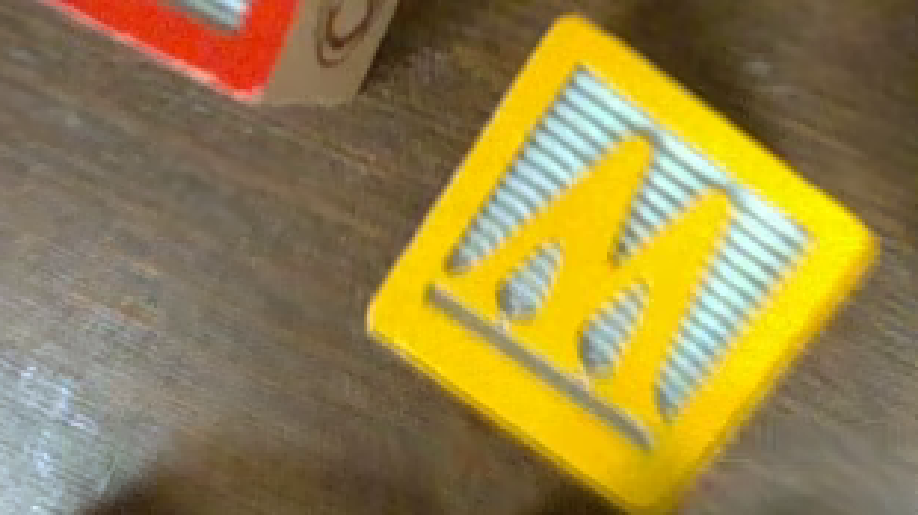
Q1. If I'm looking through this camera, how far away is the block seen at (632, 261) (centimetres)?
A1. 7.6 centimetres.

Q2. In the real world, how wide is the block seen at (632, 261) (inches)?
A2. 1.2 inches.

